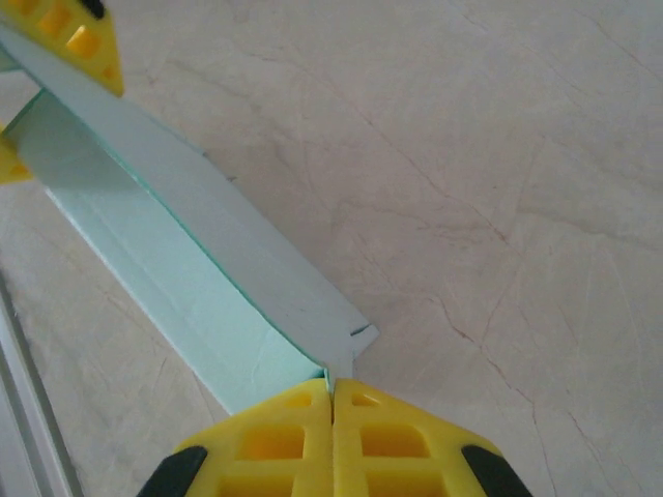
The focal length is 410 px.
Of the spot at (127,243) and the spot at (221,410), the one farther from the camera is the spot at (221,410).
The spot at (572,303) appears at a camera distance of 20.0 cm.
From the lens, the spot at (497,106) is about 21.9 cm away.
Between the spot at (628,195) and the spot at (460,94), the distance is 9.9 cm.
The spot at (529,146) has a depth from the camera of 21.3 cm.
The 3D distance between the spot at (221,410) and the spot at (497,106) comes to 22.7 cm.
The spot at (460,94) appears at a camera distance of 22.4 cm.
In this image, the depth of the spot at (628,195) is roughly 20.1 cm.
